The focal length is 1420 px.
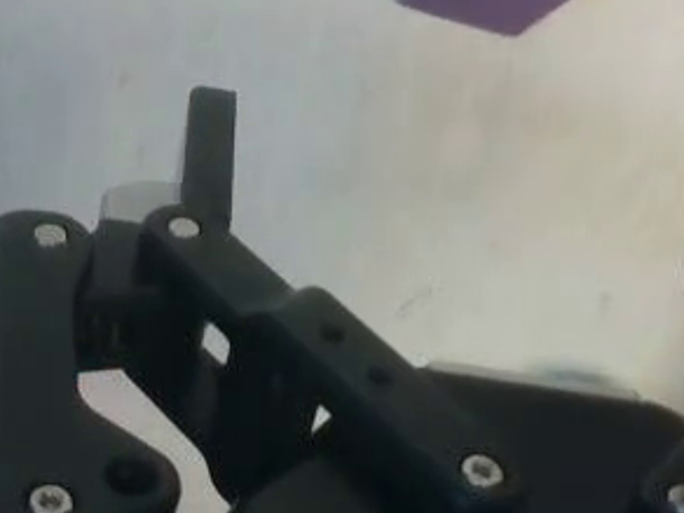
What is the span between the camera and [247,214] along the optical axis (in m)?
0.352

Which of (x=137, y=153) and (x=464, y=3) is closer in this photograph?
(x=464, y=3)

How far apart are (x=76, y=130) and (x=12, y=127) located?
0.048 feet

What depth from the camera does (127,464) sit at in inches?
5.81

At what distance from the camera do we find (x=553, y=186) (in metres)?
0.353

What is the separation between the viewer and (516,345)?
38.3cm

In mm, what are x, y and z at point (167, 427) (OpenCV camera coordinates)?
(-50, 49, 401)

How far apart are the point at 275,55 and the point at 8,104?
0.063m

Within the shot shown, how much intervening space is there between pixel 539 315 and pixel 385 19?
0.096m

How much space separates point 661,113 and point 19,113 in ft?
0.491

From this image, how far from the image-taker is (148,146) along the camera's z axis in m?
0.338

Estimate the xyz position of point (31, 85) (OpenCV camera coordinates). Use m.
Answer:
(-0.071, -0.039, 0.326)

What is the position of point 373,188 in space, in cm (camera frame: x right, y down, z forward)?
(0.8, -1.6, 35.0)

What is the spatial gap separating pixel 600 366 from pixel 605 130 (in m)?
0.075

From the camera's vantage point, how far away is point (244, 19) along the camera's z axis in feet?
1.054

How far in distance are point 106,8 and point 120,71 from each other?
0.015 metres

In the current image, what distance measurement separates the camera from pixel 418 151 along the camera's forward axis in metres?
0.345

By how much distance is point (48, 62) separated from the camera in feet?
1.062

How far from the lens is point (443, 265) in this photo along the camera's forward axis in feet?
1.198

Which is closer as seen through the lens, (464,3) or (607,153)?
(464,3)
